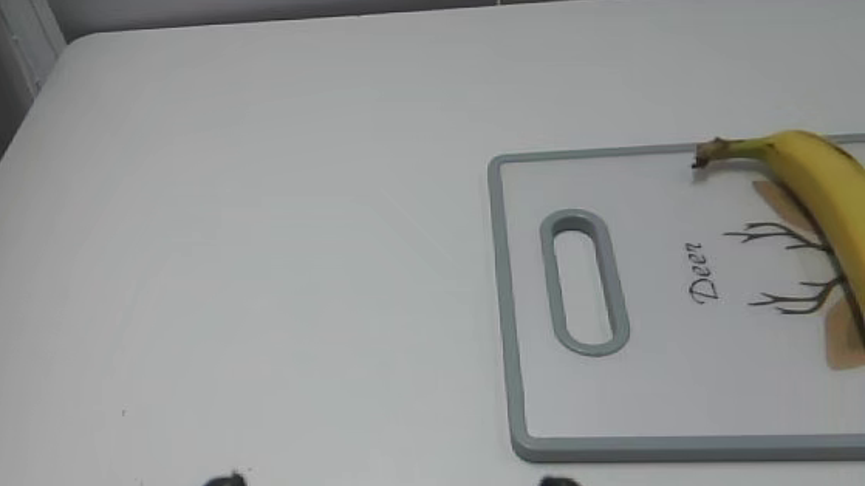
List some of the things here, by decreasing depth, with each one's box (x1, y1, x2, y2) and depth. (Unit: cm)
yellow banana: [695, 130, 865, 308], 43.1 cm
white cutting board: [489, 145, 865, 461], 39.3 cm

